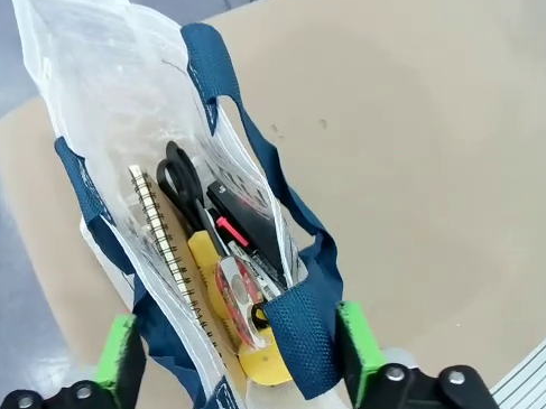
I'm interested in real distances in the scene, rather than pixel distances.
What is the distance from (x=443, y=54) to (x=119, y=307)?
1.754 feet

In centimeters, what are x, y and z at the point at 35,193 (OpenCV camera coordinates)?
(-27.4, -1.5, 41.4)

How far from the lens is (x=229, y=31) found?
18.93 inches

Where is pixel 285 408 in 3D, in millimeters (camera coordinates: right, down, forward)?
(16, 225, 410)

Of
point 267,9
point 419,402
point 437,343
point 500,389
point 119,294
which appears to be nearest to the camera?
point 419,402

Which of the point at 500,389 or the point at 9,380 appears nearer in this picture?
the point at 500,389

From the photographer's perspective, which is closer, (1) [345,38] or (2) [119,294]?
(2) [119,294]

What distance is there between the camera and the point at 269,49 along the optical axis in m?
0.483

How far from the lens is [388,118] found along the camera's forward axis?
48.8cm

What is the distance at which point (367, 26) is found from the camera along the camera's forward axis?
1.672 ft

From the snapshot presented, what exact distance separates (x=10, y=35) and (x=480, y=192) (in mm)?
1741

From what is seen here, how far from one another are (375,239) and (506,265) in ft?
0.653

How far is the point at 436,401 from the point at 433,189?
42.4cm

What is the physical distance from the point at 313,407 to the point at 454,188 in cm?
31.6

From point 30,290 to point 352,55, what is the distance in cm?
128.3

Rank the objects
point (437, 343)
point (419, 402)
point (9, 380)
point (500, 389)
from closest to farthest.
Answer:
1. point (419, 402)
2. point (437, 343)
3. point (500, 389)
4. point (9, 380)

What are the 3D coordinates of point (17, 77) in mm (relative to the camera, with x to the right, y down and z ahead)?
(-991, -507, 1316)

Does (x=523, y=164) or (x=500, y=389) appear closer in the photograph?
(x=523, y=164)

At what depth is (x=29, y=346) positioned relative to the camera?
118.4 centimetres

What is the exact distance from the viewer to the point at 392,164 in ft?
1.566

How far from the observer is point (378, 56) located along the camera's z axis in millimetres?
502

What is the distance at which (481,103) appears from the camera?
514 millimetres

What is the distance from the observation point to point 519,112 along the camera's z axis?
0.523m
